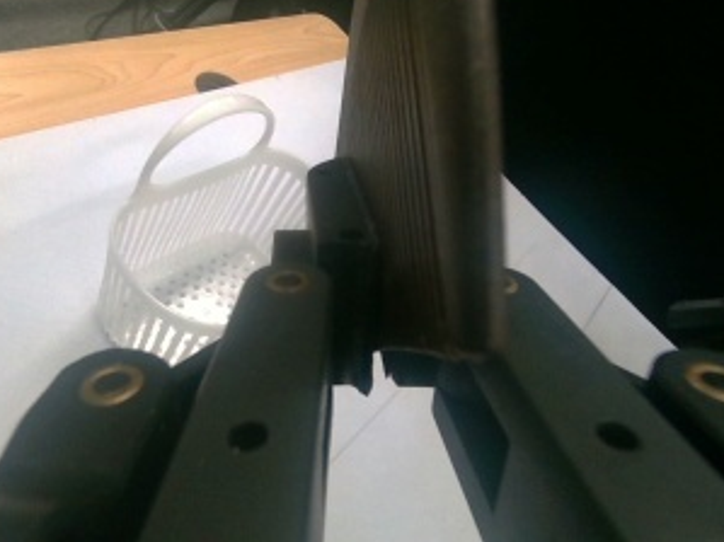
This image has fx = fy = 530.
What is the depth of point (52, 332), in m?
0.294
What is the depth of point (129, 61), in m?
0.470
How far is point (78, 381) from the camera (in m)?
0.063
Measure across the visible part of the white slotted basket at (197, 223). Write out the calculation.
Real size ≈ 14.8 cm
Edge pixels: (112, 340), (272, 128)
Apparent size = sqrt((272 - 112)^2 + (340 - 128)^2) = 266 px
